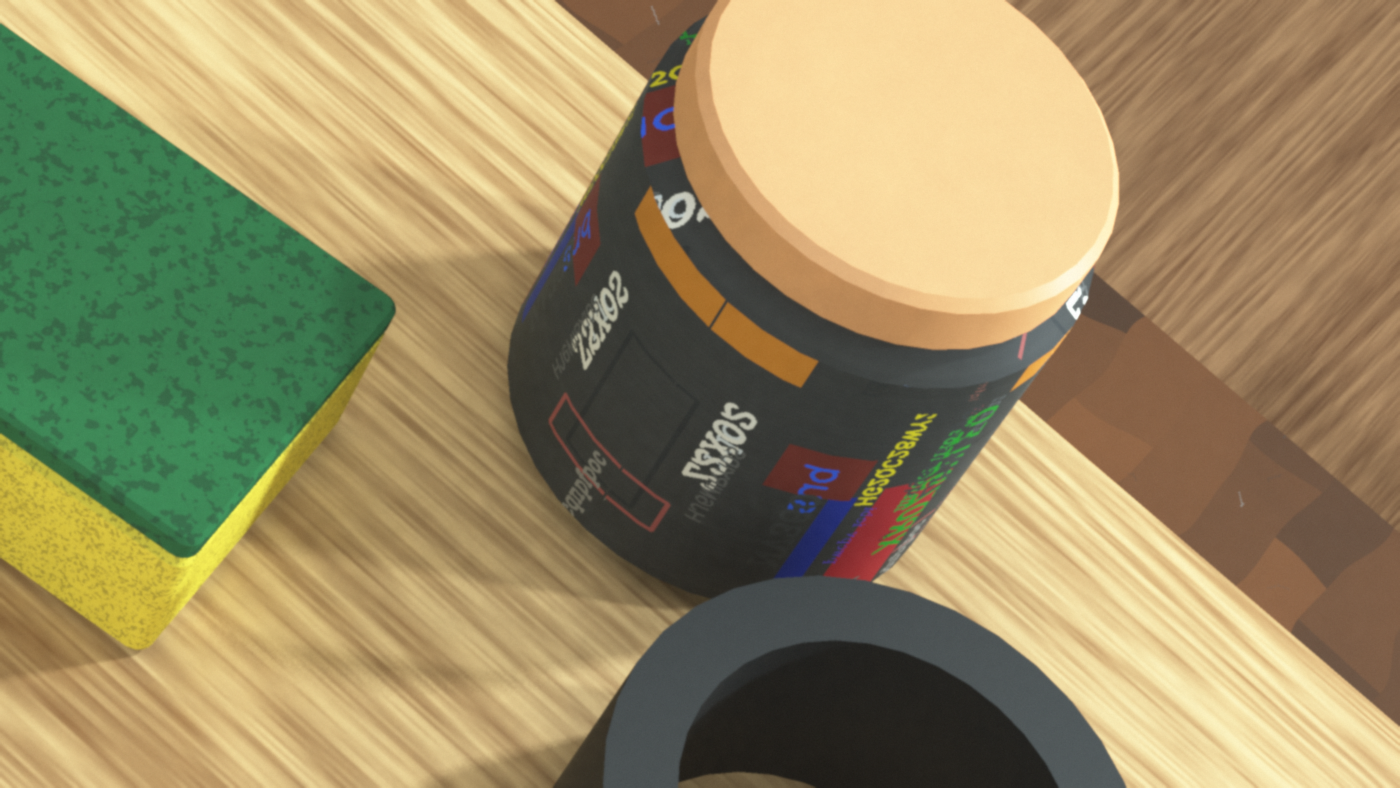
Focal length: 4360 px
For this photo, is the spot at (x=1308, y=31) or the spot at (x=515, y=522) closer to the camera?
Answer: The spot at (x=515, y=522).
Give the depth of the spot at (x=539, y=425) relative to the camera. Give it in cm.
Answer: About 82.5cm.
depth of the jar @ (x=811, y=284)
Give it in cm.
Answer: About 76.0cm.
camera to the spot at (x=949, y=162) distance pls
Give it in cm.
Answer: About 77.9cm.
Calculate the distance from the spot at (x=1308, y=31) to the jar @ (x=811, y=284). Give it in cm.
Answer: About 224.5cm.
camera to the spot at (x=1395, y=345) distance pls
Give it in cm.
Answer: About 281.7cm.
